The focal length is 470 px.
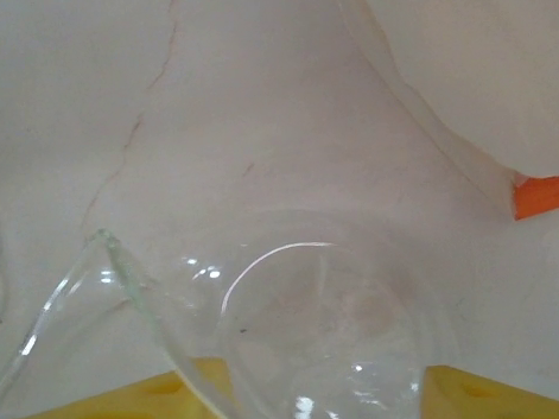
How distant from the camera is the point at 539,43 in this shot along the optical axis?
141 mm

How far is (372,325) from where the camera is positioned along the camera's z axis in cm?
17.3

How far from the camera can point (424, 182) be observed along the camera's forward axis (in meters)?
0.17

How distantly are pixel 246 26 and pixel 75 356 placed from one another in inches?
6.90

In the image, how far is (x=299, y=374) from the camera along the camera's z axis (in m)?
0.19

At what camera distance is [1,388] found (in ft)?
0.85

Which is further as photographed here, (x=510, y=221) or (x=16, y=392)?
(x=16, y=392)

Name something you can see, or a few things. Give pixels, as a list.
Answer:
- glass jug (331, 328)

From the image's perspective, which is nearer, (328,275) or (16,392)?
(328,275)

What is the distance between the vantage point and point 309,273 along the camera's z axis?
18.4 centimetres

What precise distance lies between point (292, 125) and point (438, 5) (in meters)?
0.07

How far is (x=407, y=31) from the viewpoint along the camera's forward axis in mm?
166

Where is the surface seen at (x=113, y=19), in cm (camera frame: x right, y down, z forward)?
(-7.6, -8.7, 22.2)

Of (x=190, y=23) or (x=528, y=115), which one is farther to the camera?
(x=190, y=23)

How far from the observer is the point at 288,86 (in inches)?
7.31

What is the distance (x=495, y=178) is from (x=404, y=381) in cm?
8.1

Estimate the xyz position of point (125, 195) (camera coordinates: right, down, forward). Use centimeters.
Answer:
(-7.0, -0.6, 22.1)

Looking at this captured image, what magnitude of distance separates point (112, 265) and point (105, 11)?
118 millimetres
